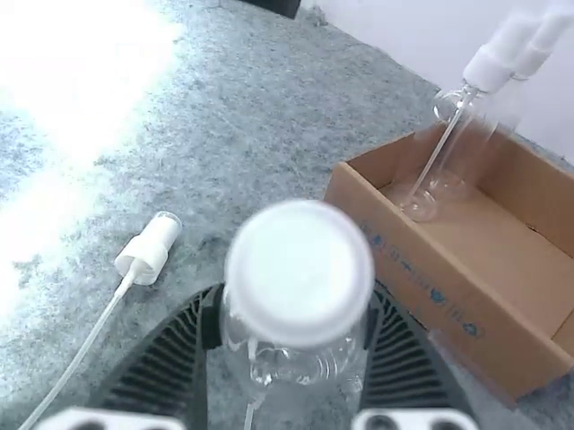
Input: Is pixel 465,280 located more distant from the camera compared to pixel 242,73? (Y/N)
Output: N.
Input: Which is closest to the camera between pixel 210,140 and pixel 49,232? Answer in a sentence.
Output: It looks like pixel 49,232 is nearer.
Input: How far away does pixel 536,346 sit from the point where this was shot? Tell me briefly.
Output: 7.6 inches from the camera.
Input: Please tell me the depth of pixel 48,304 as seen from the camera. Tell me briefly.
Output: Roughly 8.5 inches from the viewpoint.
Input: Estimate how far pixel 210,140 lies from pixel 274,159 in the physical scene. Tell me briefly.
Output: approx 2.2 inches
Input: Give me the range from the camera to pixel 274,159. Tell me briefly.
Output: Approximately 13.3 inches.
